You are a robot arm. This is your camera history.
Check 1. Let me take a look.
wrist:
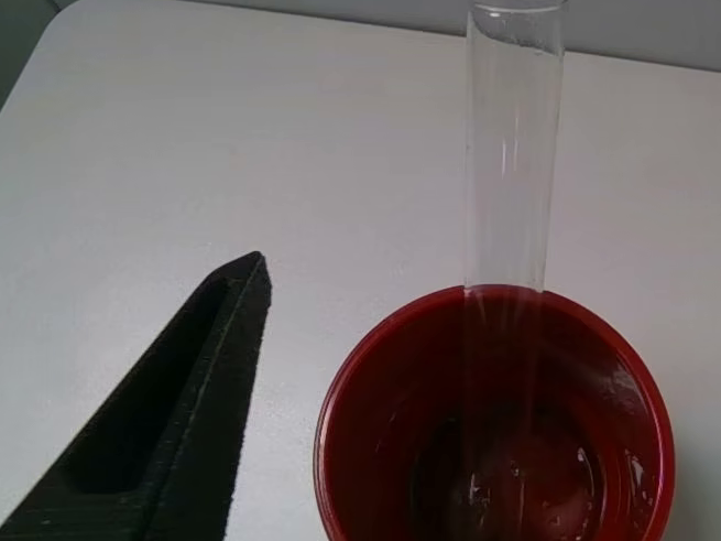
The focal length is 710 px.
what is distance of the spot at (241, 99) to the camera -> 33.1 cm
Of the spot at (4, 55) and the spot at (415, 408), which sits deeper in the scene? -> The spot at (4, 55)
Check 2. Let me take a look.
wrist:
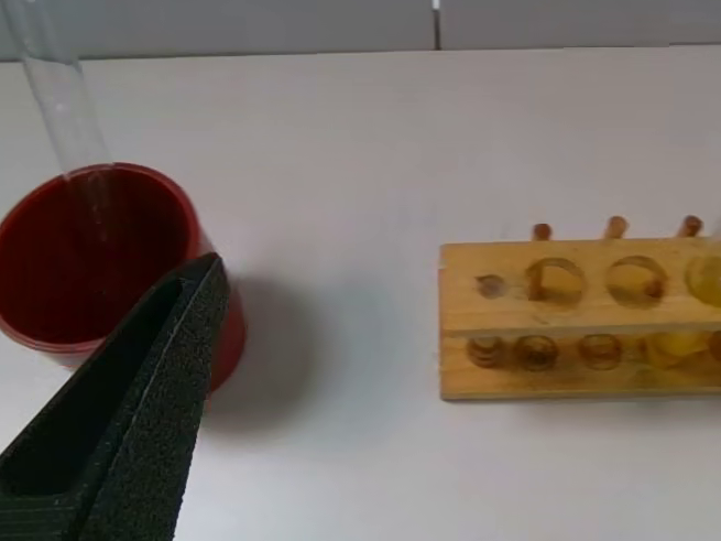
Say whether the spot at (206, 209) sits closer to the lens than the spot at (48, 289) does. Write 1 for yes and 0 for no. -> 0
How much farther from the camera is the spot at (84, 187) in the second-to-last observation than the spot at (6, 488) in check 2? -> 25.0 cm
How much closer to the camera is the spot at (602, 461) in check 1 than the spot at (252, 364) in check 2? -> 13.8 cm
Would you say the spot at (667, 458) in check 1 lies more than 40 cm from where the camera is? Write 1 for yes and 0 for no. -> 0
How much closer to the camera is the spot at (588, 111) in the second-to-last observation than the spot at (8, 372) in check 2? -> 7.6 cm
